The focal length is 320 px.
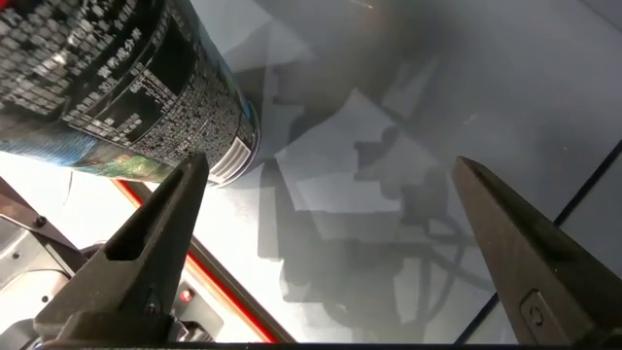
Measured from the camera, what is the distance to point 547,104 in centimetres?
22.1

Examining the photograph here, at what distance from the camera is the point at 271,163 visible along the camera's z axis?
0.208 m

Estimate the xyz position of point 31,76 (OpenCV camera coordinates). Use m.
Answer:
(-0.056, -0.020, 0.063)

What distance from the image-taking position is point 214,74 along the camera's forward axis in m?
0.128

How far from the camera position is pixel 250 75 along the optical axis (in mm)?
220

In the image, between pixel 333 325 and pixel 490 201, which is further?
pixel 333 325

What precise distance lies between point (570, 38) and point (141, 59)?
0.926ft

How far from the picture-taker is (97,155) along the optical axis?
9.8 cm

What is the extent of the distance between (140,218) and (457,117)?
0.204 m

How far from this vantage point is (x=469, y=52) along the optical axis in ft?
0.742

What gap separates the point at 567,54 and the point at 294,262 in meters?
0.244

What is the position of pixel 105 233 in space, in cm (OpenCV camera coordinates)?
(-14.2, 4.1, 22.0)

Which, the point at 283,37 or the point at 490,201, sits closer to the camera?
the point at 490,201

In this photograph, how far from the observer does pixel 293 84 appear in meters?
0.219

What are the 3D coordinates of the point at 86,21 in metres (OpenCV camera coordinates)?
(-0.047, -0.032, 0.066)

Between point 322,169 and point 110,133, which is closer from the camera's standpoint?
point 110,133

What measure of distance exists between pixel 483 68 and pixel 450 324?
0.174m

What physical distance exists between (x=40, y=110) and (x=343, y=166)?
0.162 m

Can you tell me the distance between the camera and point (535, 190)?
210 mm

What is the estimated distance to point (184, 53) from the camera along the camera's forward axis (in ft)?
0.332

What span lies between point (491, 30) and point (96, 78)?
0.253 metres
